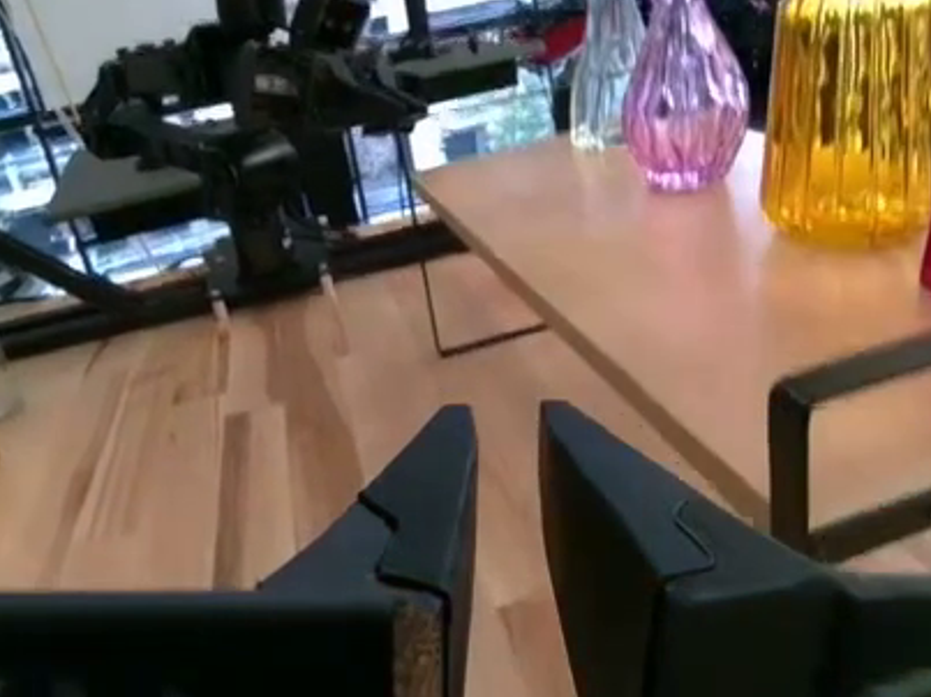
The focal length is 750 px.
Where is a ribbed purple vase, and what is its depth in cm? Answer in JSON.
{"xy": [684, 109], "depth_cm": 36.2}
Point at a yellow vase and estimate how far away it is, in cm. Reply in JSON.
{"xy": [860, 86], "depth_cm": 25.5}
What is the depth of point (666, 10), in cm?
35.6
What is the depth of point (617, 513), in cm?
7.1
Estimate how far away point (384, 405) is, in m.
0.523
